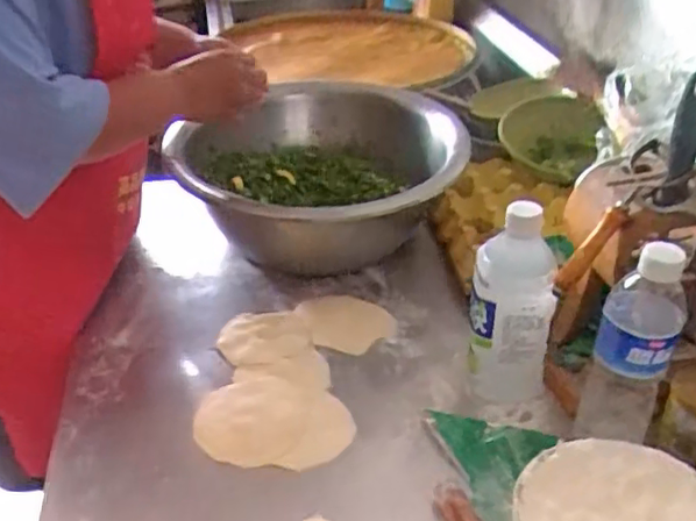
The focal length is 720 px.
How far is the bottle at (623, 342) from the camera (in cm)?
62.8
